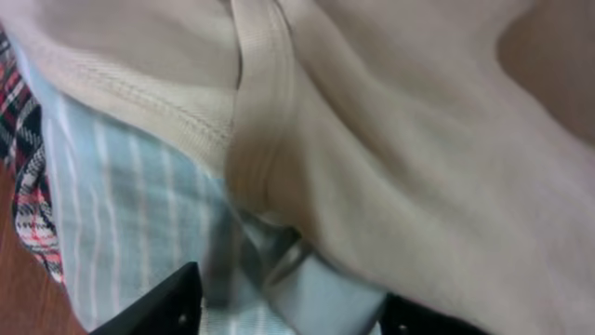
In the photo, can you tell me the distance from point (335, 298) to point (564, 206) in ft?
0.20

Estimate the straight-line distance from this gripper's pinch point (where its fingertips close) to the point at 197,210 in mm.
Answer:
37

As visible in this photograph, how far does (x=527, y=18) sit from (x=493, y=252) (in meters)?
0.07

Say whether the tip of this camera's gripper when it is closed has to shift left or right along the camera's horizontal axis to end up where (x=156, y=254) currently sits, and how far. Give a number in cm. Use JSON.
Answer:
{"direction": "left", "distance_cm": 4.5}

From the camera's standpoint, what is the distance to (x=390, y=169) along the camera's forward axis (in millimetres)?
78

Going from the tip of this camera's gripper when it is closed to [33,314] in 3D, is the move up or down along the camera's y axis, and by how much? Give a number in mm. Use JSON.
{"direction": "down", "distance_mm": 64}

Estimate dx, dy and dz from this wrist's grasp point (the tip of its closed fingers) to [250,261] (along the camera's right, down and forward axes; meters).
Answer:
(-0.014, -0.005, 0.002)

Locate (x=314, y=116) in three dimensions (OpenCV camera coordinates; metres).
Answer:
(0.005, -0.013, 0.081)

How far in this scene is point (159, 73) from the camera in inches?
3.19

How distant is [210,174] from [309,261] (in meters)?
0.04

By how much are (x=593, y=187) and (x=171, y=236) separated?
115 mm

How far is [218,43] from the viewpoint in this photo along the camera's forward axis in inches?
3.46

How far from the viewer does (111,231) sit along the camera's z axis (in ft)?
0.33

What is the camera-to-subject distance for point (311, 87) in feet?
0.28

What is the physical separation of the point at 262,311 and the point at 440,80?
0.09 meters

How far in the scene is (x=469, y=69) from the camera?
0.08 m

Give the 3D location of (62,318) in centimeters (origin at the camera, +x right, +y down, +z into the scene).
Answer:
(-14.9, 9.8, 19.2)

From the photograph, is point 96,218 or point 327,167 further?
point 96,218

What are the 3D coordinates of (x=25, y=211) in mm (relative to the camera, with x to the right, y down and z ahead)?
(-114, 19, 126)

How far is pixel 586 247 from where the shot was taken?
0.224 feet

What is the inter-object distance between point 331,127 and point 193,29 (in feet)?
0.16

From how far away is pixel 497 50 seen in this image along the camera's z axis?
8.8 cm

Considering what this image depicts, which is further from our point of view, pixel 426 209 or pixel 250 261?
pixel 250 261

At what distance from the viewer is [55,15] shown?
81mm
